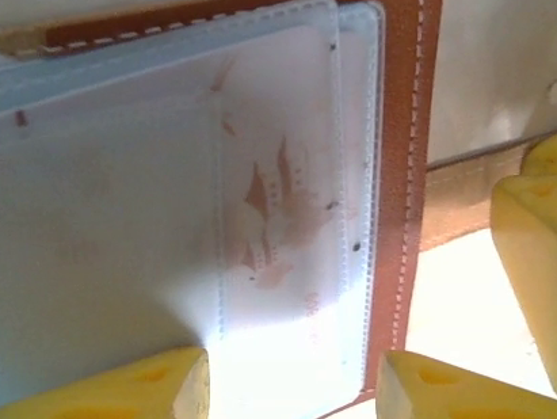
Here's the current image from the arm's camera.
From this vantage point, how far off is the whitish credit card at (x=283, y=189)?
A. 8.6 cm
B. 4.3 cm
A
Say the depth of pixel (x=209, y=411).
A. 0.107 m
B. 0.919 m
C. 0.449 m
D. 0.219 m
A
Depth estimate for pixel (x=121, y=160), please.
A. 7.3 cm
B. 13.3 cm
A
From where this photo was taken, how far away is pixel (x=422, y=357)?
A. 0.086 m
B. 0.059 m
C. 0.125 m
A
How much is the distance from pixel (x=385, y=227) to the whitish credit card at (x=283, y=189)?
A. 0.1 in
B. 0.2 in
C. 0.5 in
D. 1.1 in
D
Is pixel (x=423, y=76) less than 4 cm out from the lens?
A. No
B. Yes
A
